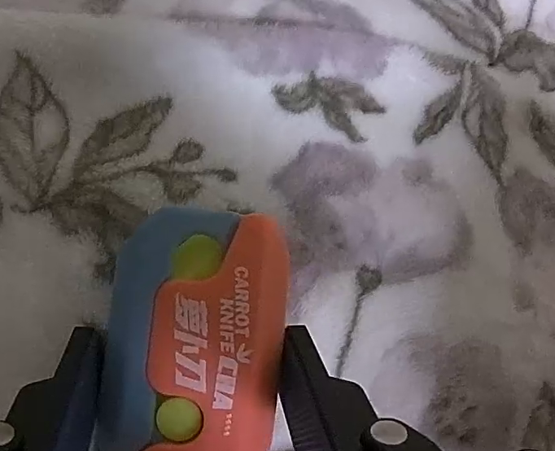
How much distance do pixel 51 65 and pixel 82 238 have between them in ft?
0.188

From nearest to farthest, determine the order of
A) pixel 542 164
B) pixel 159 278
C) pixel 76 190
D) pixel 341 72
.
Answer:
1. pixel 159 278
2. pixel 76 190
3. pixel 341 72
4. pixel 542 164

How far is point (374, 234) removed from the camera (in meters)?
0.155

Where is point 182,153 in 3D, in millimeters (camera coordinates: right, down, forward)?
(-28, -22, 147)

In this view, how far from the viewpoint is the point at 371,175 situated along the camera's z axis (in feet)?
0.525

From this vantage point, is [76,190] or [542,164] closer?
[76,190]

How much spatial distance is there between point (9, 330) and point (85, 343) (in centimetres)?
3.9

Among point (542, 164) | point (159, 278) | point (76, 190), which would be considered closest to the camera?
point (159, 278)

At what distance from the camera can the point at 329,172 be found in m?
0.157

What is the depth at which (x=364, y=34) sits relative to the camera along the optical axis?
0.159 metres

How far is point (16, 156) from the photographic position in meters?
0.134

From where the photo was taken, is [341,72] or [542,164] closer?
[341,72]

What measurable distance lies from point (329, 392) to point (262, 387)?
0.064 feet

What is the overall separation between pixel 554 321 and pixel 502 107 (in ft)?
0.270

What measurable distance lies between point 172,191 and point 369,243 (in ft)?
0.203

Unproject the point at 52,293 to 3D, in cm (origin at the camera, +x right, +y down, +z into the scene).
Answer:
(-6.2, 1.9, 12.9)

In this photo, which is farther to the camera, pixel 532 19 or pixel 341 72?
pixel 532 19

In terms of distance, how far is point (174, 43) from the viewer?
0.151 m

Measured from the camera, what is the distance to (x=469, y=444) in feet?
0.480

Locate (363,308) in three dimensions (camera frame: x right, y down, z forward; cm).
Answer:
(2.6, 2.5, 14.9)

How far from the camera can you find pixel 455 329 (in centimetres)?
15.4

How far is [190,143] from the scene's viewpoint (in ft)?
0.486

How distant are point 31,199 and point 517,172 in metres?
0.170
